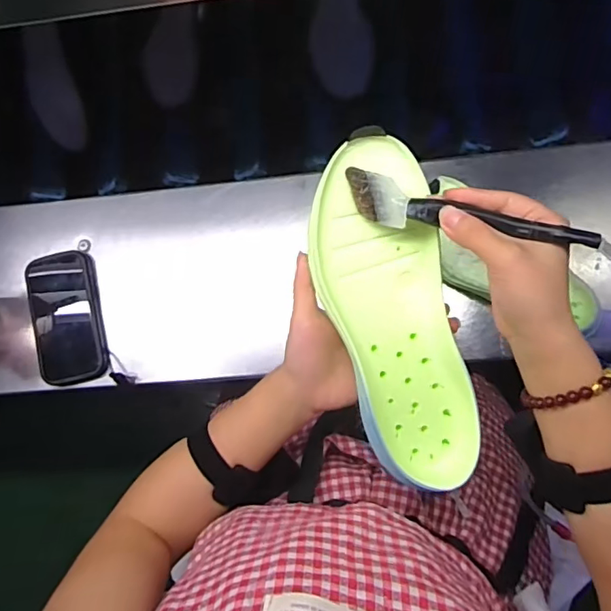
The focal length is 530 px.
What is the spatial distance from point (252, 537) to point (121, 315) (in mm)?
390

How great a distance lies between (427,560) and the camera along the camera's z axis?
33.0cm

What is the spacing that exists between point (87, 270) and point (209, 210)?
0.556 feet

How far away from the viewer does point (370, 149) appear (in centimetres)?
38.5

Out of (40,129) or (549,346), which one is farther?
(40,129)

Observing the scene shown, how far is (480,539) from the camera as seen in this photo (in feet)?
1.58

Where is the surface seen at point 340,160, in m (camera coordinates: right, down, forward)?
(0.026, -0.106, 0.388)

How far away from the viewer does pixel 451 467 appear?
1.308 ft

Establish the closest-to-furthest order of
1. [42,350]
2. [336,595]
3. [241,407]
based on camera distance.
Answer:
1. [336,595]
2. [241,407]
3. [42,350]

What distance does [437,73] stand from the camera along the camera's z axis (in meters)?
0.72

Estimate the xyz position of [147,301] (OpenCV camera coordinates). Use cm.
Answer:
(-19.6, -0.5, 65.5)

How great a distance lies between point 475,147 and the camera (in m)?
0.66

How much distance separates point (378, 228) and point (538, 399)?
0.17 metres

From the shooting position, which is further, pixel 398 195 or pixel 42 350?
pixel 42 350

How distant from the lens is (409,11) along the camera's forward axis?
2.260 ft

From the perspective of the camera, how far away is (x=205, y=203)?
0.65 m

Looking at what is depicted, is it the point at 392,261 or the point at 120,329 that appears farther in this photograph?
the point at 120,329

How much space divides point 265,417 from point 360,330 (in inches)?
4.11

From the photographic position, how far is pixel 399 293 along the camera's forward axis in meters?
0.41

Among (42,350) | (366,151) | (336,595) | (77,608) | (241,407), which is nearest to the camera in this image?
(336,595)

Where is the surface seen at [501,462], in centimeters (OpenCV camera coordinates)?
(20.1, 16.1, 54.1)

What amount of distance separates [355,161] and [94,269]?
1.357 ft

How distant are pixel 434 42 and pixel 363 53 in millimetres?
115
